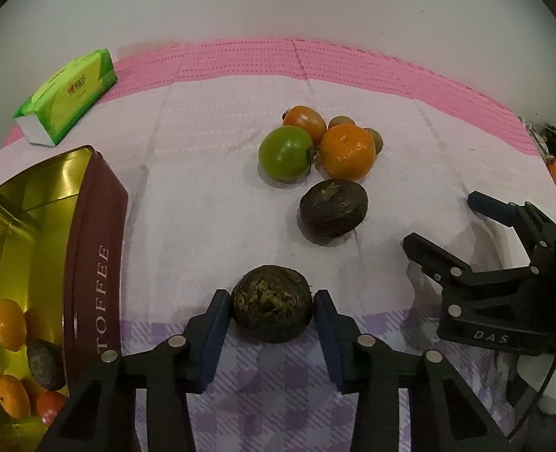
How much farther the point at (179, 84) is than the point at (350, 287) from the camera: three inches.
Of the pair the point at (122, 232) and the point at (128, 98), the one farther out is the point at (128, 98).
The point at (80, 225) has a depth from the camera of three inches.
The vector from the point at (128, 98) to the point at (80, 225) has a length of eight inches.
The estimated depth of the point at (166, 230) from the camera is five inches.
